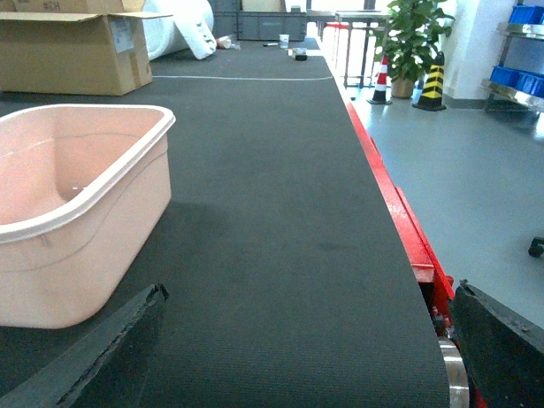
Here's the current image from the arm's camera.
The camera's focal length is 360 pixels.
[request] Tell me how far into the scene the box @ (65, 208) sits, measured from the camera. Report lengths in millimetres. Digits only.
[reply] 276
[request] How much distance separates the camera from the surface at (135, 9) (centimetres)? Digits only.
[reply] 133.6
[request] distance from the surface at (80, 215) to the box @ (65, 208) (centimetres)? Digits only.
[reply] 1.3
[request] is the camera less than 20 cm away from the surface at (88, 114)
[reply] no
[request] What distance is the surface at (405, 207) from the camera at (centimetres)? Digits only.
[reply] 58.9
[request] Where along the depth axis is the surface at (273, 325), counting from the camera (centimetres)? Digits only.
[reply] 36.3
